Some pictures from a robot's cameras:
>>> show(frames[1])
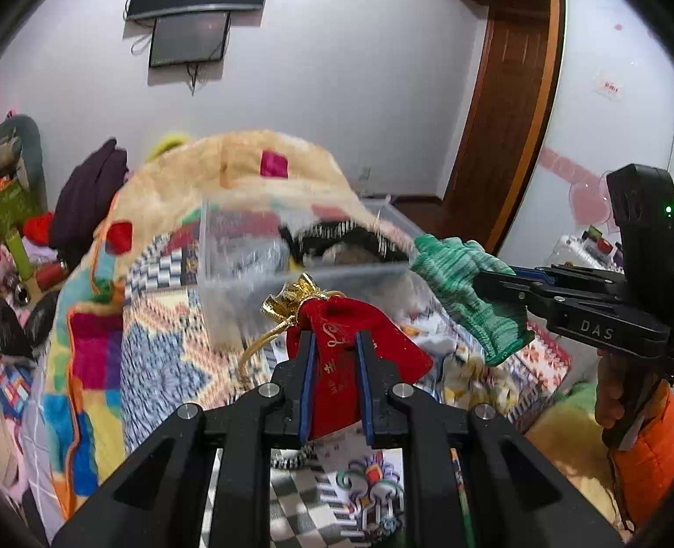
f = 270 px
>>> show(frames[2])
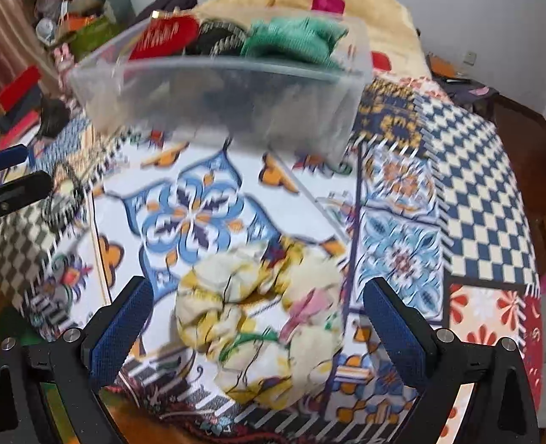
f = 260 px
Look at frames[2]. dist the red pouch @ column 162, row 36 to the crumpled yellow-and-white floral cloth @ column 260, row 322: 0.217 m.
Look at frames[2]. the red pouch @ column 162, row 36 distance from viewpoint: 0.157 m.
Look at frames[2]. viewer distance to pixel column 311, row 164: 0.188 m.
